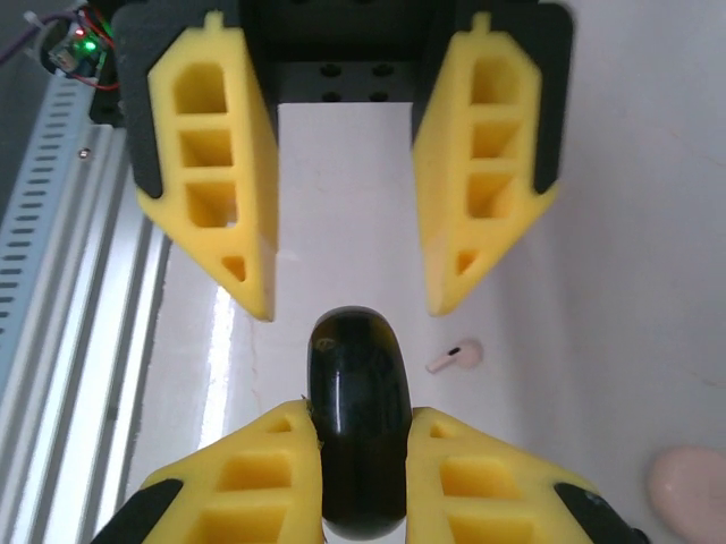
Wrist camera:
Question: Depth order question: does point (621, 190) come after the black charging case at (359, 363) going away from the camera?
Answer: yes

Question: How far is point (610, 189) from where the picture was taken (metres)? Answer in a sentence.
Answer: Point (610, 189) has a depth from the camera of 0.317 m.

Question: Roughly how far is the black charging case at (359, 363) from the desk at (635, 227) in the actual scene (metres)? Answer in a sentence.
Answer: The actual distance between the black charging case at (359, 363) and the desk at (635, 227) is close to 0.298 m.

